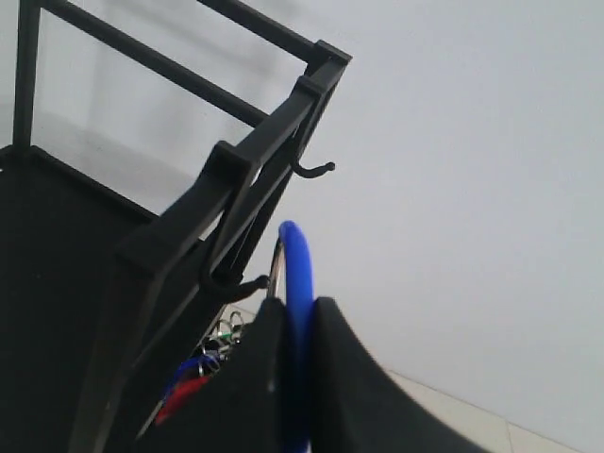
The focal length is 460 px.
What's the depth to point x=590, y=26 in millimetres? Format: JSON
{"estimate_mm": 369}
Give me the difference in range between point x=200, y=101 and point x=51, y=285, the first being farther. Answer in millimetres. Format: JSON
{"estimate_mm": 124}
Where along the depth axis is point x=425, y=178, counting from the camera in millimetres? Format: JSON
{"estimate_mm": 465}
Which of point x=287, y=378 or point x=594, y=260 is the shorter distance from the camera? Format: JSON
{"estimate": "point x=287, y=378"}
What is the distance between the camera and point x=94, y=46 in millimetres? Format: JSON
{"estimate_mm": 452}
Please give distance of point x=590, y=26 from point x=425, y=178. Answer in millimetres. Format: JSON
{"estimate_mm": 181}
